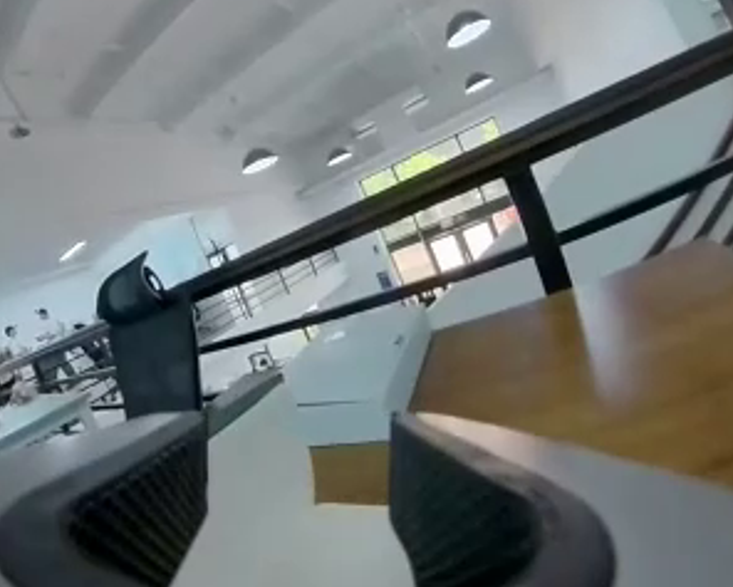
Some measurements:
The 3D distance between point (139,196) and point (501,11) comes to five hundred seventy-four centimetres.
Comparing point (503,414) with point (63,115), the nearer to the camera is point (503,414).
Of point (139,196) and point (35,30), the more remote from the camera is point (139,196).
